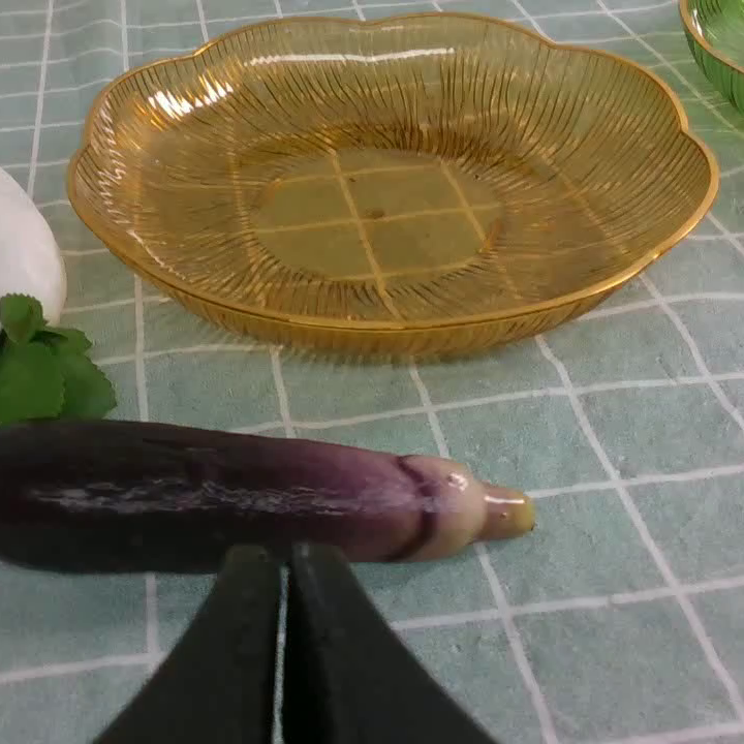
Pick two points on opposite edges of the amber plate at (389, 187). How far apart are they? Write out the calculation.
Actual size: about 23.8 cm
Edges: (68, 190), (717, 179)
Size in the image = sqrt((717 - 68)^2 + (190 - 179)^2) = 649 px
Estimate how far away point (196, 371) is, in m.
0.327
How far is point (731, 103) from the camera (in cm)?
44.6
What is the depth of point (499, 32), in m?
0.444
